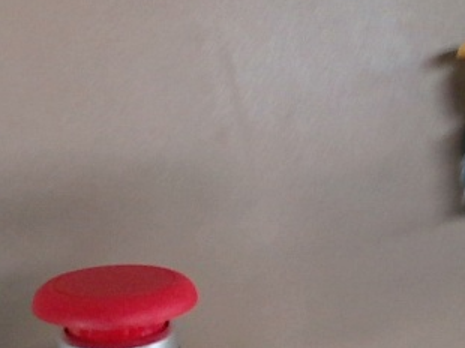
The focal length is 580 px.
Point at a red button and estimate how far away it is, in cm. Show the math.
Position in the image: (111, 308)
Edges: (33, 307), (191, 307)
Size in pixels = 191 - 33 = 158 px
Physical size ≈ 3.9 cm
Distance from the camera = focal length · physical size / size in pixels = 580 · 3.9 / 158 = 14.3 cm
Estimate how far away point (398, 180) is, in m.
0.276
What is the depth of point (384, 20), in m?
0.267
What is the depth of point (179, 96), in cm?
26.8
